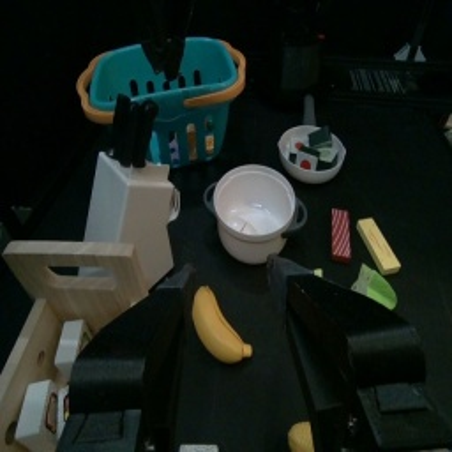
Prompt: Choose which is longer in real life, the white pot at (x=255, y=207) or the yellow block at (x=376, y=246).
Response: The white pot

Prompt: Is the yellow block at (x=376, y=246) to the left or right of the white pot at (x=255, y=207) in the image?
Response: Right

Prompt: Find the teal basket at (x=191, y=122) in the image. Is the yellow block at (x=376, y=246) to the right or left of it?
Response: Right

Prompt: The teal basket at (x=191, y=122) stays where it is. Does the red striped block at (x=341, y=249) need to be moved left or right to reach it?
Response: Left

